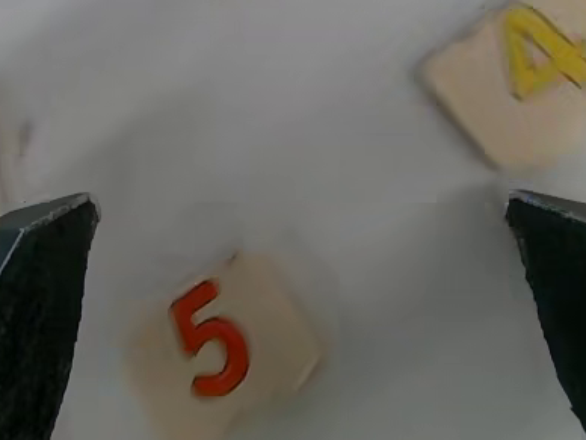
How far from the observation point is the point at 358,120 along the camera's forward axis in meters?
0.131

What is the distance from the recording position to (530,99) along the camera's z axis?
122 mm

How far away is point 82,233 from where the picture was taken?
95mm

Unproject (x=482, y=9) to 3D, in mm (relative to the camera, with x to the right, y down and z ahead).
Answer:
(41, -46, 130)

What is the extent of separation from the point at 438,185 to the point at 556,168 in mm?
22

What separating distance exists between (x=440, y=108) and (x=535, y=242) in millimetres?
42

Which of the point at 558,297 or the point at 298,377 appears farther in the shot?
the point at 298,377

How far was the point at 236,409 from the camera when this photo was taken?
0.122m

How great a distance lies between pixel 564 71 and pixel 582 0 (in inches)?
0.66

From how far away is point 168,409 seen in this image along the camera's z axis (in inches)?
4.95

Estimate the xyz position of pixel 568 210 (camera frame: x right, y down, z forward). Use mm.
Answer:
(40, -1, 89)

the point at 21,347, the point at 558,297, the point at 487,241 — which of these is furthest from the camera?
the point at 487,241

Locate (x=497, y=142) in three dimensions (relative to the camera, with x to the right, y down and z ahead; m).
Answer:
(0.041, -0.015, 0.122)

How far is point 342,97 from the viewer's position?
134 millimetres

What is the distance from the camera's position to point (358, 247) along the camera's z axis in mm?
124

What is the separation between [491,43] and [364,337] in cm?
6.7

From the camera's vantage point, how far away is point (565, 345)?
0.287ft

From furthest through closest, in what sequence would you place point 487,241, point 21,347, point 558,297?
point 487,241, point 558,297, point 21,347

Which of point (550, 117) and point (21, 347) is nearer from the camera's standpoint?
point (21, 347)

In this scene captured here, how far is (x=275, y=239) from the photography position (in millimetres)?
129

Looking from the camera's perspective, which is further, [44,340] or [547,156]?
[547,156]

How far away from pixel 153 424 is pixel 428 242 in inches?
2.68
